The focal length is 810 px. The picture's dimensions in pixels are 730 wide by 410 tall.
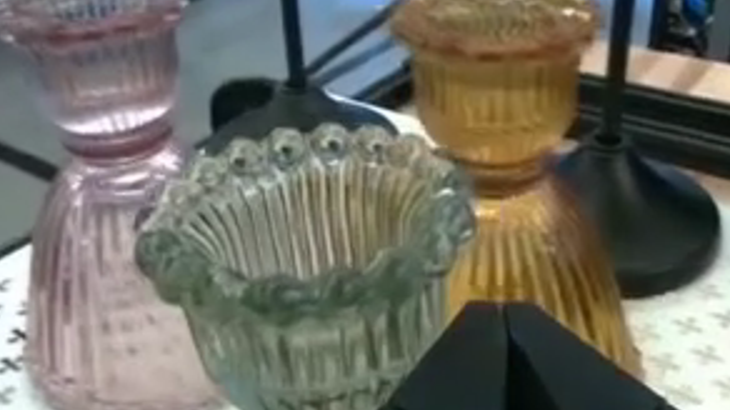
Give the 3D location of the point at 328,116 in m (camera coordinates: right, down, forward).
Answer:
(-0.012, -0.031, 0.289)

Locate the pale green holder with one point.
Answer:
(313, 286)

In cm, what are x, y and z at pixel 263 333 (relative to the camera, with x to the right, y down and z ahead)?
(-1.2, 1.6, 10.0)

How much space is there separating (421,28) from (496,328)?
78 mm

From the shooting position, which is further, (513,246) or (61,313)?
(61,313)

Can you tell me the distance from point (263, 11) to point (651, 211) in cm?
363.9

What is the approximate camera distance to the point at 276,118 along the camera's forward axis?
0.289m

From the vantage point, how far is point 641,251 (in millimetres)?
228

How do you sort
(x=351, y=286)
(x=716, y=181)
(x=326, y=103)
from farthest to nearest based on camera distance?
(x=716, y=181) → (x=326, y=103) → (x=351, y=286)

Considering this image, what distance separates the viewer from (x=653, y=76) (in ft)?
2.238

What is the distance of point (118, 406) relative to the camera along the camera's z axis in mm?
196

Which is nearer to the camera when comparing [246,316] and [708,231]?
[246,316]

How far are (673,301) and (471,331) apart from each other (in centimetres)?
16.0

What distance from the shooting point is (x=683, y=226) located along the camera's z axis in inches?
9.29

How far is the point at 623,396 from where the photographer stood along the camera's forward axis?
7.5 cm

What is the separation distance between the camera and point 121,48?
17.3cm

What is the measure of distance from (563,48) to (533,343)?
0.077m

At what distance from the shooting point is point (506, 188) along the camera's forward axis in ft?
0.532
